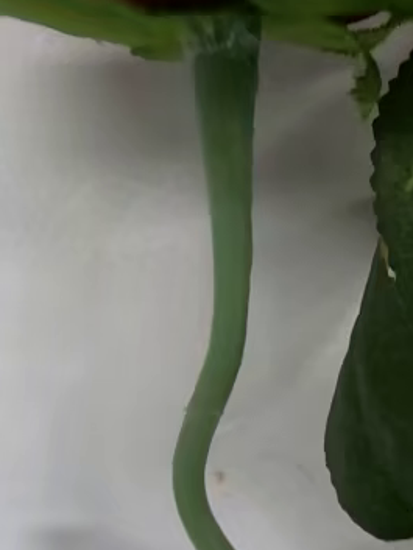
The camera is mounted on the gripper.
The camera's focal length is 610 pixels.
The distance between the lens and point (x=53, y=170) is 4.4 in.
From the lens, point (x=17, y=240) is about 4.5 in away.
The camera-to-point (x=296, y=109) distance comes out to 4.1 in.
